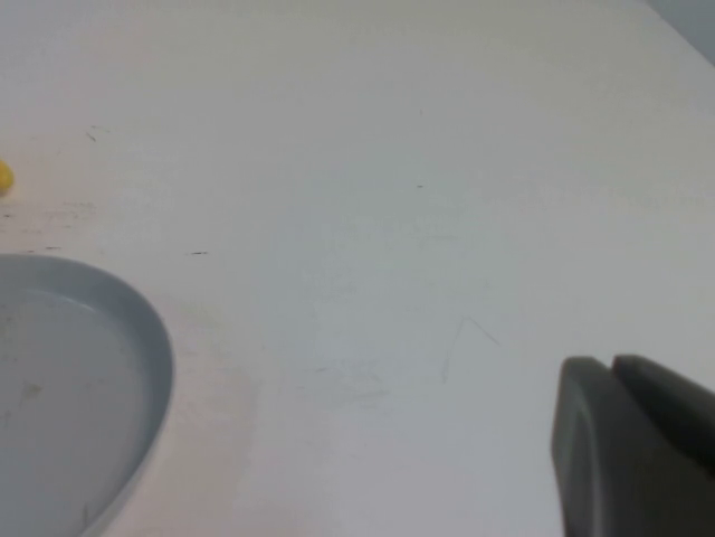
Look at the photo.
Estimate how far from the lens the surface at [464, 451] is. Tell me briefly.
Looks like 282mm.
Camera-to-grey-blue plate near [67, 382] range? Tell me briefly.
Roughly 300mm.
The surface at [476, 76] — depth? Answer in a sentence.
Its depth is about 554mm.
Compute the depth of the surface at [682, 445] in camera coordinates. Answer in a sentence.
Its depth is about 87mm.
